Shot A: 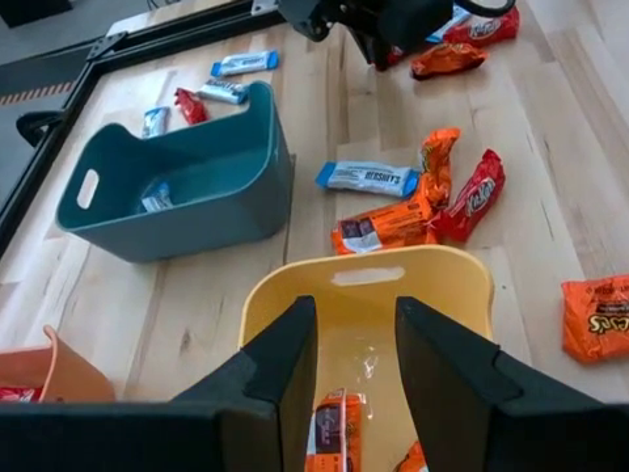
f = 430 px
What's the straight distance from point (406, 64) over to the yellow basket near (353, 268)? About 31.0 centimeters apart.
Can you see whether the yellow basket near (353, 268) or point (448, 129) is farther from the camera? That's point (448, 129).
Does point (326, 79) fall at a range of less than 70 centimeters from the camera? yes
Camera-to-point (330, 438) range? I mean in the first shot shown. It's 24.6 centimeters away.
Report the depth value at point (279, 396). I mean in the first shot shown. It's 6.0 centimeters away.
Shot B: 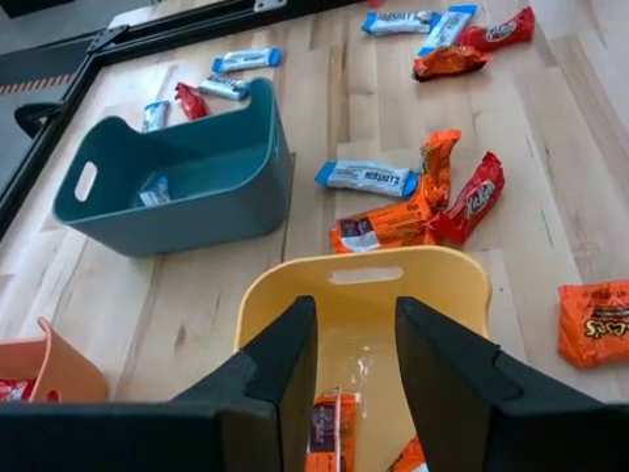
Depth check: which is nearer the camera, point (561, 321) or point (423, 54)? That's point (561, 321).
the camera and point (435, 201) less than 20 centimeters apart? no
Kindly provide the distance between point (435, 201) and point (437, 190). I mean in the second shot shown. 1.0 centimeters or so.
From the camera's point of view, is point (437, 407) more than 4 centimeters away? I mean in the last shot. yes
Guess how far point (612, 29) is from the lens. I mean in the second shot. Looks like 42.0 centimeters.
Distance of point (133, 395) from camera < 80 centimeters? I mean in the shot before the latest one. yes
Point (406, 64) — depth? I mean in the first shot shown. About 47.5 centimeters from the camera.
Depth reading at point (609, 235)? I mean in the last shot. Approximately 30.0 centimeters.
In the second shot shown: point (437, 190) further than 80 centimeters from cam no
